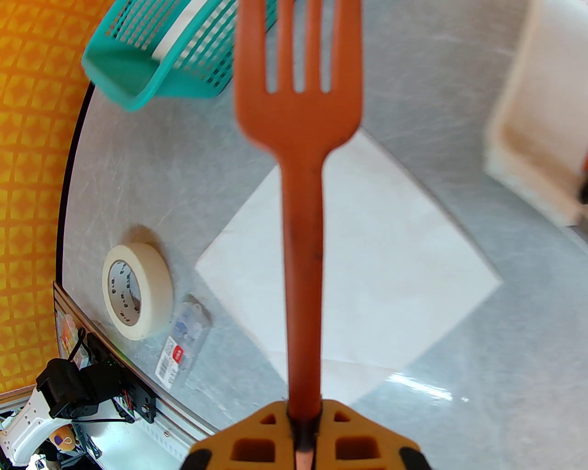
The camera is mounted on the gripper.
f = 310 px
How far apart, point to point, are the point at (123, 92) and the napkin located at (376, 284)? 26.9 cm.
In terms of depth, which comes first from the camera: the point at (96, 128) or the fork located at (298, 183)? The fork located at (298, 183).
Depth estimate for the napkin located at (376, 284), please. 23.2 cm.
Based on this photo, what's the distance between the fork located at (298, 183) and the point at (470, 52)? 24.3 cm.
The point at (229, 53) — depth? 24.2 cm.
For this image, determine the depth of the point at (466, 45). 18.0 cm.
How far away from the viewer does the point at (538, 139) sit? 16.6 cm.
